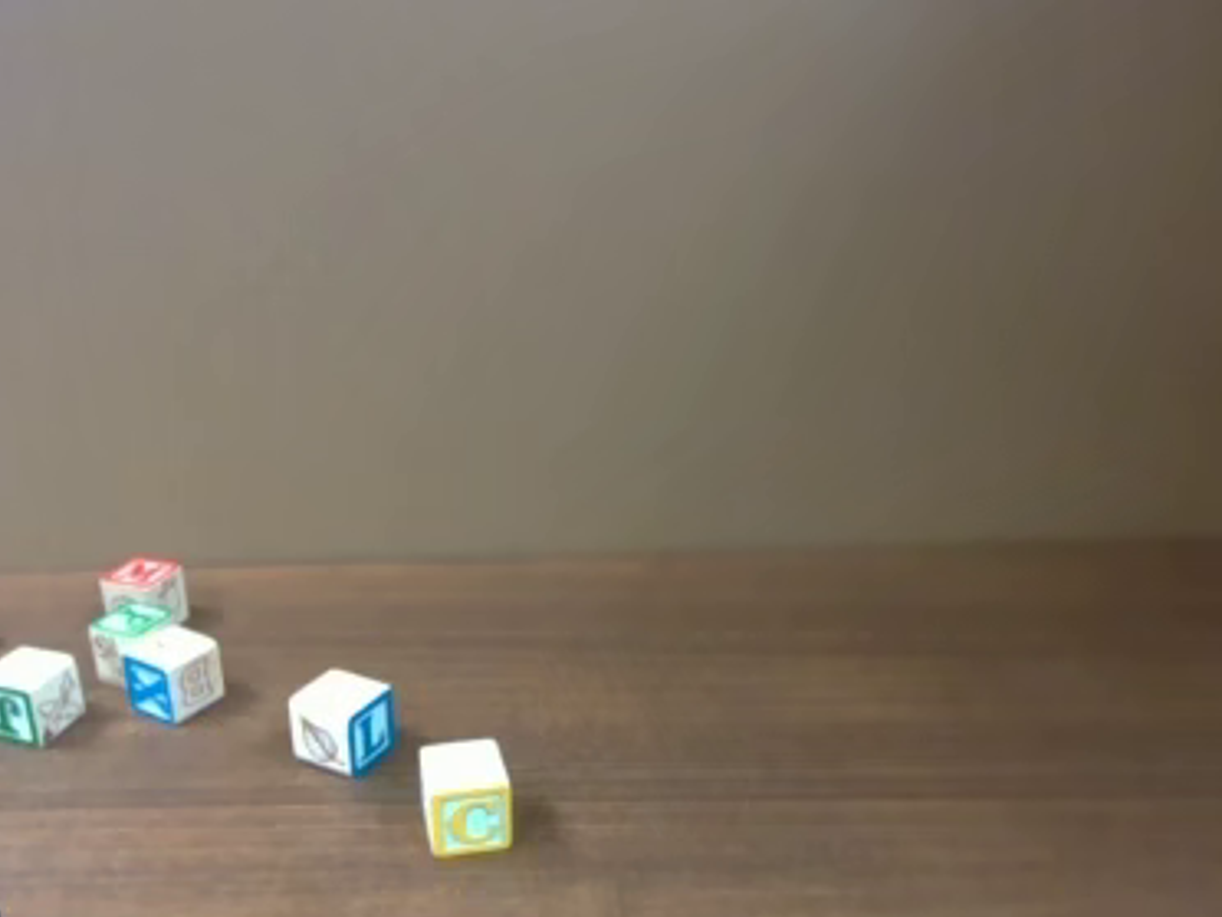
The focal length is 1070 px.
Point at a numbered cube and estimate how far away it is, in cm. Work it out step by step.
Location: (346, 705)
Opposite edges: (290, 723), (395, 723)
Size in the image = 395 - 290 = 105 px
Actual size ~ 4.3 cm
Distance = focal length * actual size / size in the image = 1070 * 4.3 / 105 = 43.8 cm
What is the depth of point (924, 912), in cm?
36.5
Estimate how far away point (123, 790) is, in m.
0.43
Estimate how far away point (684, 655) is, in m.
0.53
